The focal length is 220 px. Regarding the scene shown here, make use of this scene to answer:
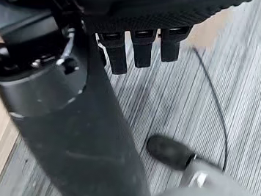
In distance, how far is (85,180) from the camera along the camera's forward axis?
0.093m

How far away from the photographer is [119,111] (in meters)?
0.097

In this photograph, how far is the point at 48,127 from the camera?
0.241 feet

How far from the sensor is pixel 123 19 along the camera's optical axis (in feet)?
0.213

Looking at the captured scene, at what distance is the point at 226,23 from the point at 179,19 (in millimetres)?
621

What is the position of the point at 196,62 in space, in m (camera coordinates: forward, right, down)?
(0.603, 0.177, -0.095)

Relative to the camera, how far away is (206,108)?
583 mm

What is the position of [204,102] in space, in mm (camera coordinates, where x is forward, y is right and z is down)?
(586, 189, 11)

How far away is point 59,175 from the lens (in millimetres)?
88

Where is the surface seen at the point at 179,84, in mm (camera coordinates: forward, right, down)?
(599, 129, -36)

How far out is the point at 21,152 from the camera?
60.5 cm

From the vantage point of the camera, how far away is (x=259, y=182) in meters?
0.545

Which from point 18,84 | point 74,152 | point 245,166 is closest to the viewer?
point 18,84

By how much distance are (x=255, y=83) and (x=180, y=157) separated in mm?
268

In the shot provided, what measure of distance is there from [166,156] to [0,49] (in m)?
0.532

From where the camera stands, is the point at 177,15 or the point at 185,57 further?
the point at 185,57

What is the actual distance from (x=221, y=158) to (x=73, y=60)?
0.571m

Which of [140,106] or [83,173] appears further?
[140,106]

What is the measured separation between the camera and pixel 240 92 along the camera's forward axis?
580mm

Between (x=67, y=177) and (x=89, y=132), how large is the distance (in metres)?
0.024

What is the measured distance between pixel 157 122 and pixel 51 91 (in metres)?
0.535

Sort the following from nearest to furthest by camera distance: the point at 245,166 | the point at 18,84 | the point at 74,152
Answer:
the point at 18,84 < the point at 74,152 < the point at 245,166

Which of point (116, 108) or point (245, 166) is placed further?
point (245, 166)
